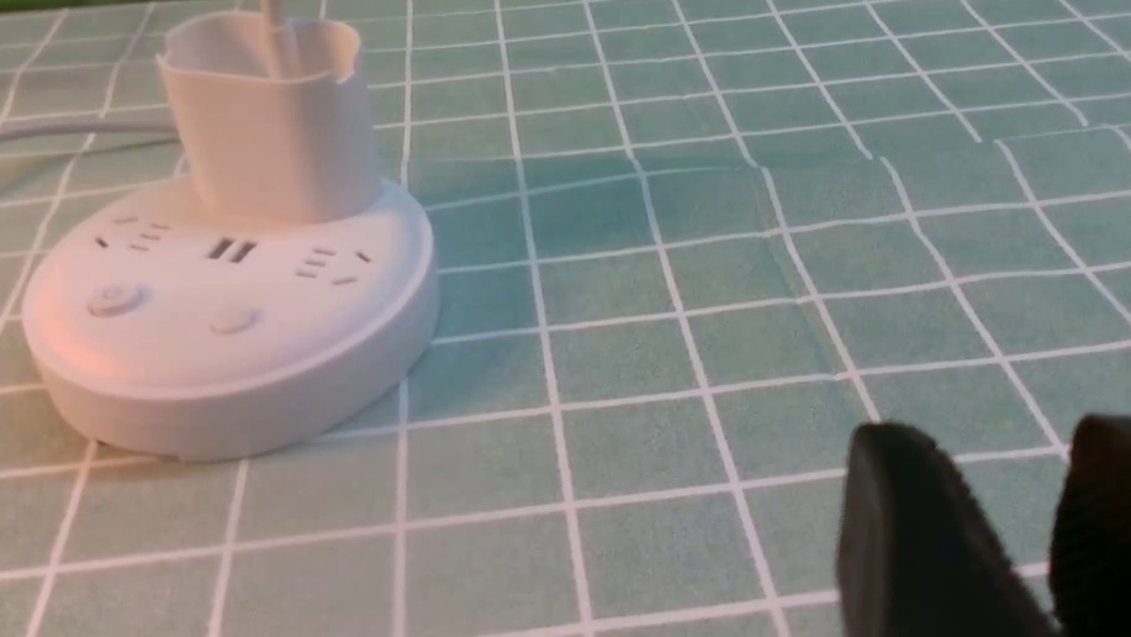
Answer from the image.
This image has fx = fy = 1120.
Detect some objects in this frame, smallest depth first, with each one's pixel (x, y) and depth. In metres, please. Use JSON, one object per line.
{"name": "white round power strip", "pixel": [163, 322], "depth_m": 0.349}
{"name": "white plastic object", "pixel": [300, 147], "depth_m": 0.374}

